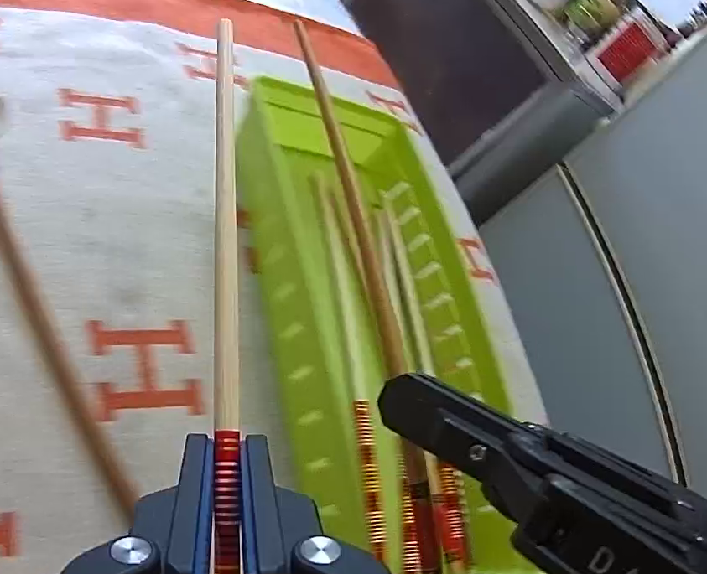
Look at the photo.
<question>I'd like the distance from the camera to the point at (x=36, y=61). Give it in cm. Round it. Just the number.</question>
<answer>24</answer>
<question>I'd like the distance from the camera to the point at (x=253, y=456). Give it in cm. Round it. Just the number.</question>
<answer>11</answer>
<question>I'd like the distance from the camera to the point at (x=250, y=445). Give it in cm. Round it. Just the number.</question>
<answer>11</answer>
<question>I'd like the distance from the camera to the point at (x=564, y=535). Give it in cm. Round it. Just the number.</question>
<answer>10</answer>
